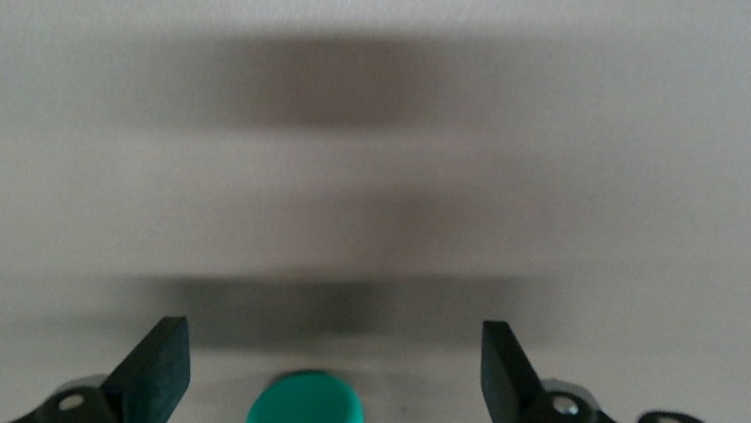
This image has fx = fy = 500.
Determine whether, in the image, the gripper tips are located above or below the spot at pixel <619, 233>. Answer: below
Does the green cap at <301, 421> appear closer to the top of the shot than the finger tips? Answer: no
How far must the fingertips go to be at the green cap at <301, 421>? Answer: 3.2 cm
